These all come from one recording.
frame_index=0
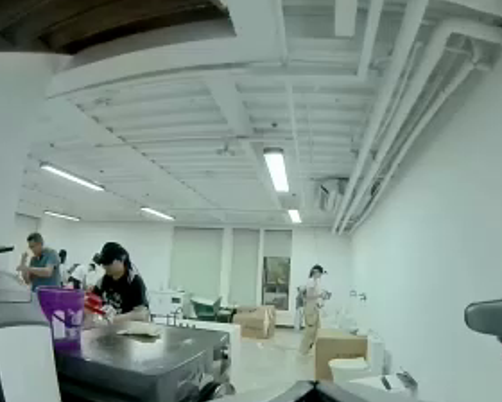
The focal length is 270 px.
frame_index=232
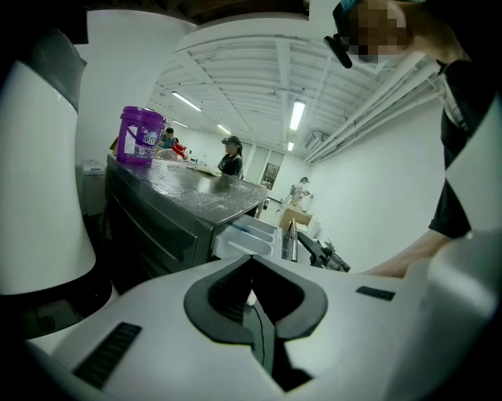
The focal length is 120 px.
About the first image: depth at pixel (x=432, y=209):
1.84 metres
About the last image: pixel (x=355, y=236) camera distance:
1.28 metres
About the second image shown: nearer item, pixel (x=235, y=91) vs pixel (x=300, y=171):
pixel (x=235, y=91)
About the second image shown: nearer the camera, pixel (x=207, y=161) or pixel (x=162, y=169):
pixel (x=162, y=169)
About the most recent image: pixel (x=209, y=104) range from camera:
3.19 metres
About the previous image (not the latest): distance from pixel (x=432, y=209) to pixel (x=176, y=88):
2.40 metres
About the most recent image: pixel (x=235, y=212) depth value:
0.22 metres
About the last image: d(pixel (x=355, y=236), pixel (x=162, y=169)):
2.07 metres
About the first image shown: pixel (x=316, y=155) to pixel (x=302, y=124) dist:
0.75 metres
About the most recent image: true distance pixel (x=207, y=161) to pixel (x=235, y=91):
3.01 metres
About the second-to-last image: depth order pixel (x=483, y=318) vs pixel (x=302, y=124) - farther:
pixel (x=302, y=124)
